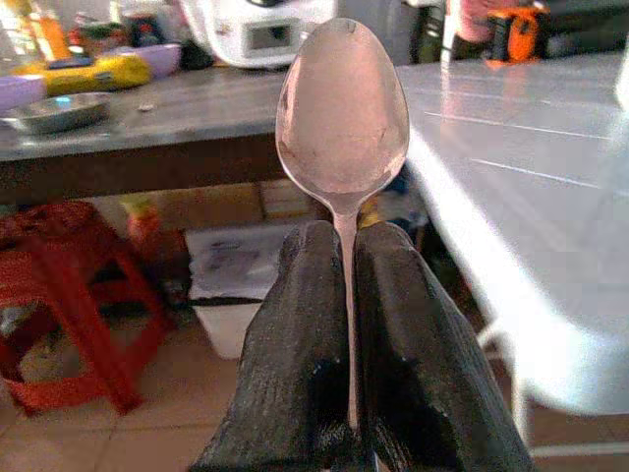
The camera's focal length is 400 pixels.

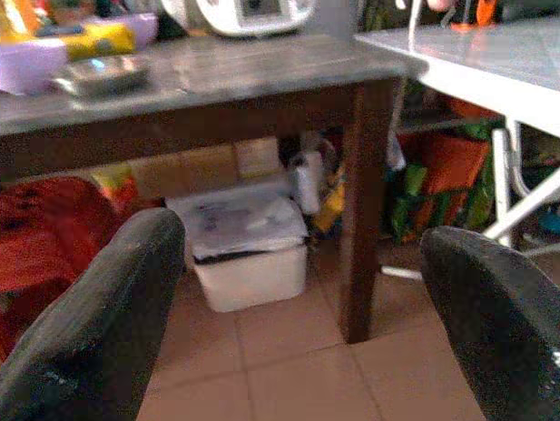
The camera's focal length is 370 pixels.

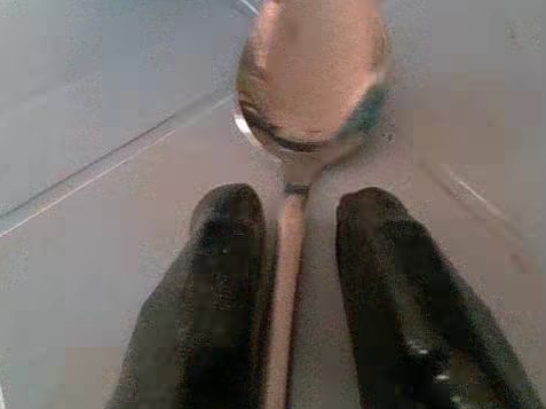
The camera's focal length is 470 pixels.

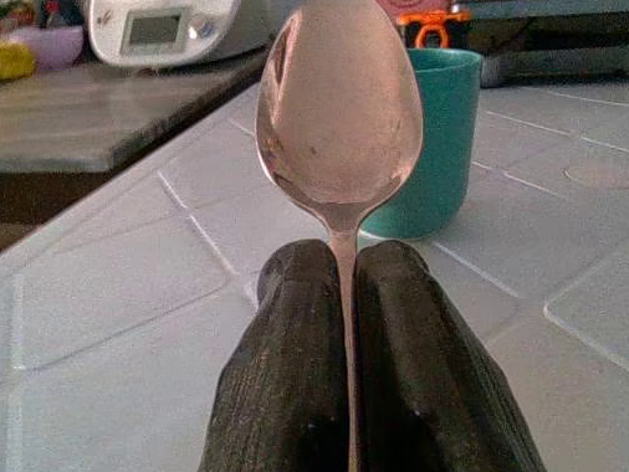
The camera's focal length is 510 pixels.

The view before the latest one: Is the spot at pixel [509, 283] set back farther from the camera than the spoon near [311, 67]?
No.
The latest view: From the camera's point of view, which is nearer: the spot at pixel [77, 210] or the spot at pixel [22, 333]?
The spot at pixel [22, 333].
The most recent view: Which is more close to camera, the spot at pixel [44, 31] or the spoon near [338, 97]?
The spoon near [338, 97].
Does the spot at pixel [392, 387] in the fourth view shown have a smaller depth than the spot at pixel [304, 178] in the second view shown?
Yes.
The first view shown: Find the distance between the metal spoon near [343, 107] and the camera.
121 millimetres.
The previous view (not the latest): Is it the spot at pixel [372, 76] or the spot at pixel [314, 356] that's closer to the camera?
The spot at pixel [314, 356].
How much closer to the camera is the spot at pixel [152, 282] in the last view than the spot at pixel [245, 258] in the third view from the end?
705 millimetres.
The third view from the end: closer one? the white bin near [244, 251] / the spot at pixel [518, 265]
The spot at pixel [518, 265].
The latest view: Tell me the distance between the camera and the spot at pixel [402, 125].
126 millimetres.
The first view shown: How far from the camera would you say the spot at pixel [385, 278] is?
71 millimetres.
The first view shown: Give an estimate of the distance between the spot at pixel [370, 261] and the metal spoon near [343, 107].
62 millimetres.
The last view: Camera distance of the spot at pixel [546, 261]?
255 millimetres.
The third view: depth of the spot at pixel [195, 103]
127 millimetres.
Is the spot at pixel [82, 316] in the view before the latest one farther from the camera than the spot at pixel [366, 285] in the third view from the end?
No.
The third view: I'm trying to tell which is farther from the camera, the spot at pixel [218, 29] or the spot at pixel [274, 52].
The spot at pixel [218, 29].
